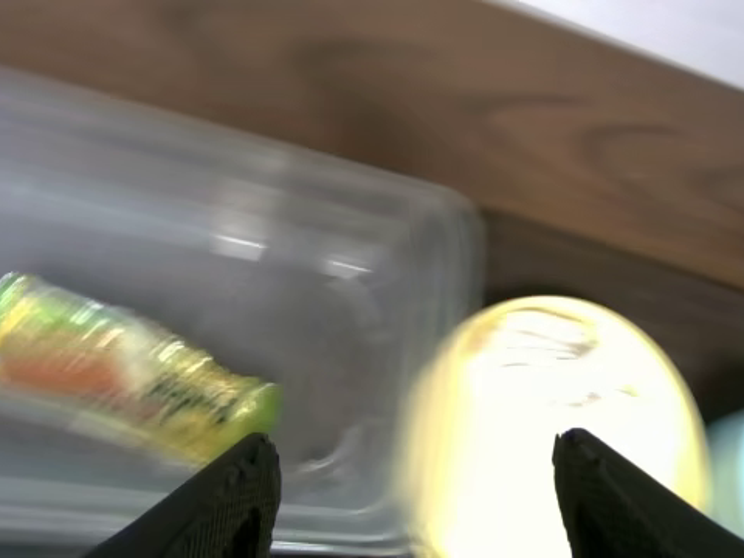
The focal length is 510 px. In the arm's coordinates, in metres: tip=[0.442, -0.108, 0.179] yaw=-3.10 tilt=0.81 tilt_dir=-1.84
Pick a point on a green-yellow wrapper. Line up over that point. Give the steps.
Green-yellow wrapper: at (58, 361)
Spot straight below the gripper: (302, 444)
Offset right in the image ≈ -0.111 m
Offset up in the image ≈ 0.035 m
Image right, in the arm's axes = (cos(yaw), sin(yaw)) = (cos(-3.10), sin(-3.10)) = (-0.999, -0.042)
Image up, in the arm's axes = (-sin(yaw), cos(yaw)) = (0.042, -0.999)
Move = offset right · image right + offset up · image up = -0.111 · (-0.999, -0.042) + 0.035 · (0.042, -0.999) = (0.112, -0.030) m
New position = tip + move = (0.442, -0.108) + (0.112, -0.030) = (0.554, -0.138) m
Length of the move = √(0.112² + (-0.030)²) = 0.116 m
Already lined up (within 0.02 m)? 0.116 ≥ 0.02, so no
